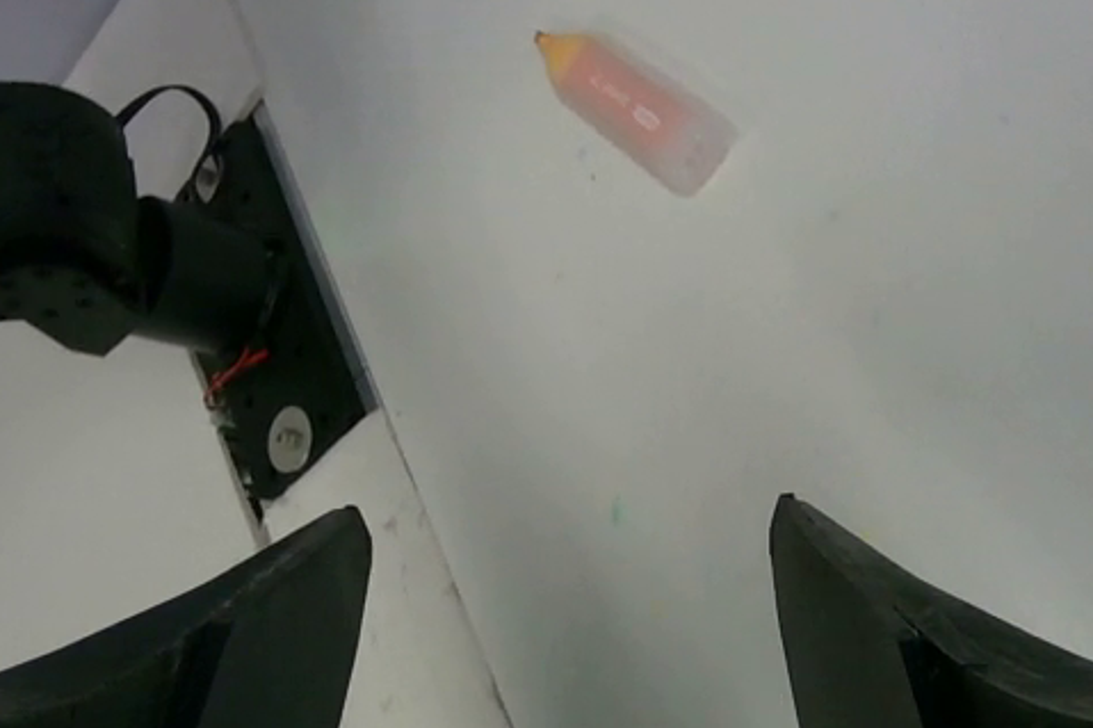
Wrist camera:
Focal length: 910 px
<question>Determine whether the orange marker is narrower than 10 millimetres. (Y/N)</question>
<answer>N</answer>
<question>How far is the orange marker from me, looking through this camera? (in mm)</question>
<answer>304</answer>
